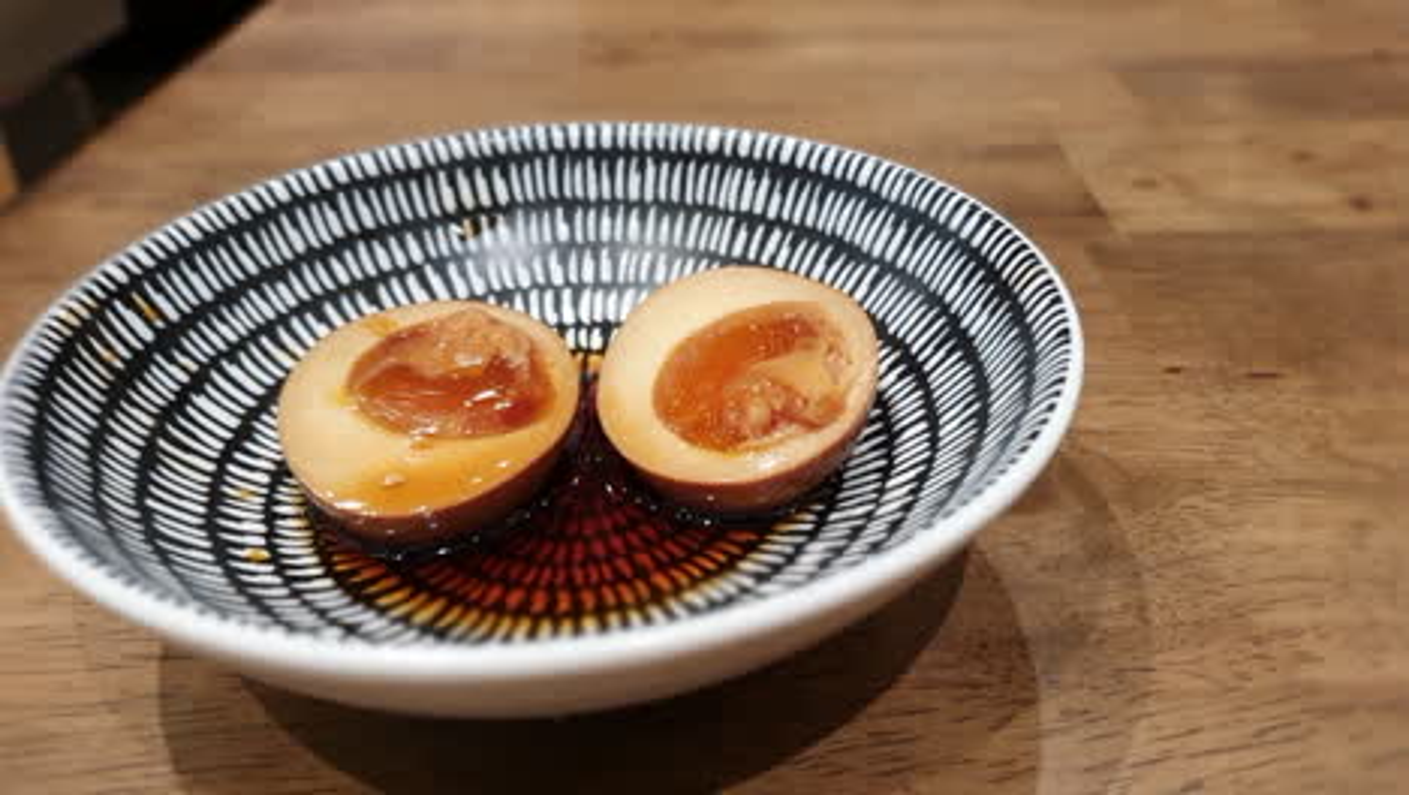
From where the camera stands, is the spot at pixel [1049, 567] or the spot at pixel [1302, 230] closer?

The spot at pixel [1049, 567].

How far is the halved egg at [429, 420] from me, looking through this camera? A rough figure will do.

~301 mm.

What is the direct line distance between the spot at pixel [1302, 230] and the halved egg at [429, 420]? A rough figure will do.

~193 mm.

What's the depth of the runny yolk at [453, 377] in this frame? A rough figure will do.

~304 mm.

